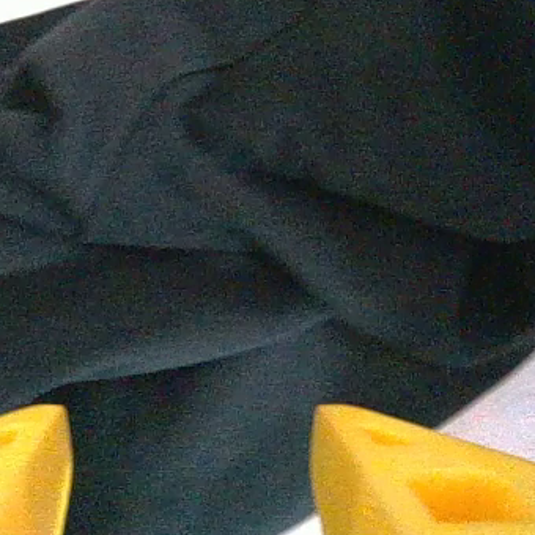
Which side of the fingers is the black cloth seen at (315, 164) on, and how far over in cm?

3.1 to the right

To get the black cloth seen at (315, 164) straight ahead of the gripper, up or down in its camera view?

up

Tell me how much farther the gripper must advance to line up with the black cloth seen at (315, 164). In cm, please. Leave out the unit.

7.3

